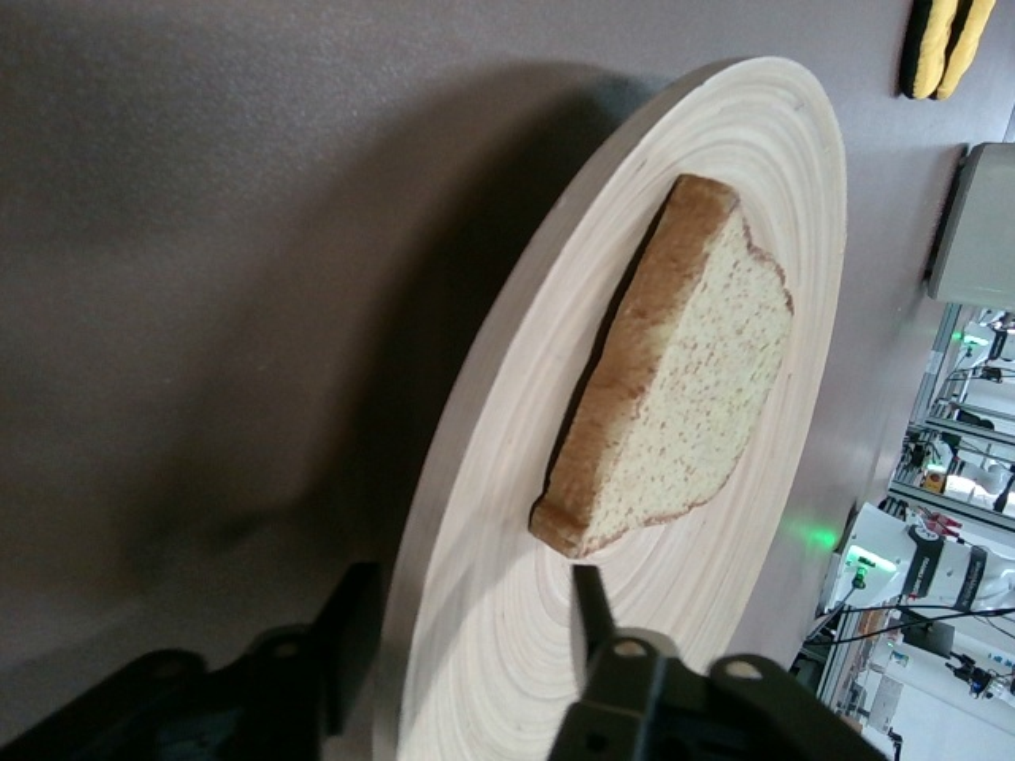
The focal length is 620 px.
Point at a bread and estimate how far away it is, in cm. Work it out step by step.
Pixel: (682, 379)
Edges: (609, 541), (746, 229)
Apparent span = sqrt((746 - 609)^2 + (541 - 229)^2) = 341 px
Actual span: about 10.8 cm
Depth = focal length * actual span / apparent span = 620 * 10.8 / 341 = 19.6 cm
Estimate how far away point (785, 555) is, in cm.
70.1
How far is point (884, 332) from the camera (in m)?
0.826
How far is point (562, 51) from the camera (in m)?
0.175
